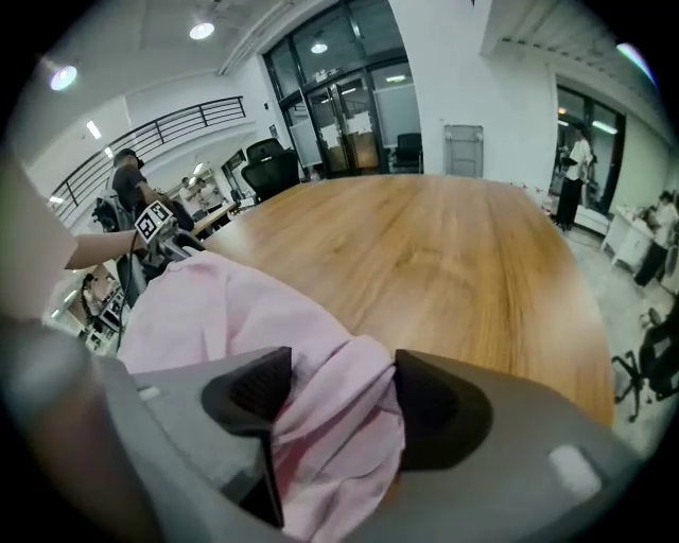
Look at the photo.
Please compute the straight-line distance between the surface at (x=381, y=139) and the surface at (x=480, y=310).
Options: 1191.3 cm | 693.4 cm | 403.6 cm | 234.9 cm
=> 403.6 cm
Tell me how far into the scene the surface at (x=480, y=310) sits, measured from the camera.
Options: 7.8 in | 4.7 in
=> 4.7 in
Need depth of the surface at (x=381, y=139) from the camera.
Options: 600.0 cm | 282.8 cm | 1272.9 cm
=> 282.8 cm
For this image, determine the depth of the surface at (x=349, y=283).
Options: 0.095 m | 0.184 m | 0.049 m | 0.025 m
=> 0.184 m
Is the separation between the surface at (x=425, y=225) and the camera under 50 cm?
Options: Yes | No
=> Yes
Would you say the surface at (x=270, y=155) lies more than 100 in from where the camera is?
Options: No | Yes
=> No
